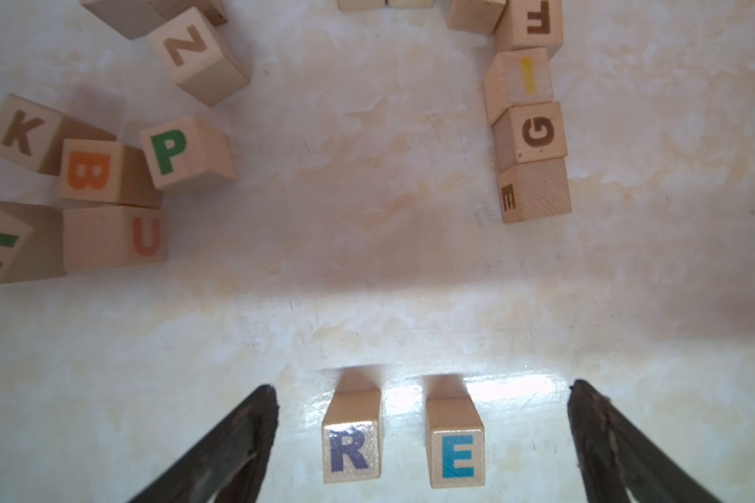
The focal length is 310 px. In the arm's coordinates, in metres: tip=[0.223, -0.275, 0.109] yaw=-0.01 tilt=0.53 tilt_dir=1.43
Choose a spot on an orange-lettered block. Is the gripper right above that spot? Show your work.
Orange-lettered block: pixel (104, 173)
Spot straight below the gripper: (406, 318)
Gap right in the image ≈ -0.155 m
Gap up in the image ≈ 0.078 m
Image right, in the arm's axes = (cos(yaw), sin(yaw)) = (cos(-0.01), sin(-0.01)) = (1.000, -0.010)
Image up, in the arm's axes = (-sin(yaw), cos(yaw)) = (0.010, 1.000)
Move = gap right * image right + gap up * image up = -0.155 * (1.000, -0.010) + 0.078 * (0.010, 1.000) = (-0.154, 0.080) m
New position = tip + move = (0.223, -0.275) + (-0.154, 0.080) = (0.069, -0.195) m
Distance to move = sqrt((-0.154)^2 + 0.080^2) = 0.174 m
Lined up (within 0.02 m)? 0.174 >= 0.02, so no
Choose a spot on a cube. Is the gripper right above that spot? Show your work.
Cube: pixel (201, 62)
Spot straight below the gripper: (406, 318)
Gap right in the image ≈ -0.108 m
Gap up in the image ≈ 0.134 m
Image right, in the arm's axes = (cos(yaw), sin(yaw)) = (cos(-0.01), sin(-0.01)) = (1.000, -0.010)
Image up, in the arm's axes = (-sin(yaw), cos(yaw)) = (0.010, 1.000)
Move = gap right * image right + gap up * image up = -0.108 * (1.000, -0.010) + 0.134 * (0.010, 1.000) = (-0.107, 0.135) m
New position = tip + move = (0.223, -0.275) + (-0.107, 0.135) = (0.116, -0.140) m
Distance to move = sqrt((-0.107)^2 + 0.135^2) = 0.172 m
Lined up (within 0.02 m)? 0.172 >= 0.02, so no
